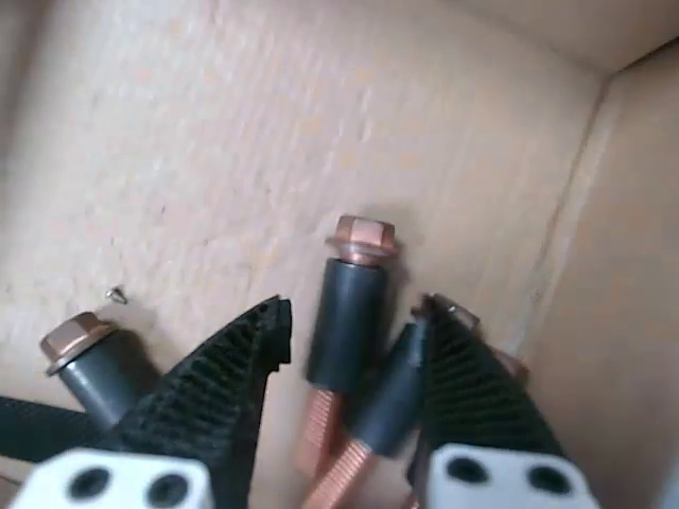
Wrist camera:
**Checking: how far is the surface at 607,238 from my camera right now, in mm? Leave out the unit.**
120

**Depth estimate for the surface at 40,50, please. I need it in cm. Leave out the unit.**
13.5

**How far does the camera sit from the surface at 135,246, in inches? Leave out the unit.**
5.4

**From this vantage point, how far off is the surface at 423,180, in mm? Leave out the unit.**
137

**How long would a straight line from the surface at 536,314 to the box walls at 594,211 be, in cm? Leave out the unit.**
3.2

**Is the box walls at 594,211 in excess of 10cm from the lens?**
Yep

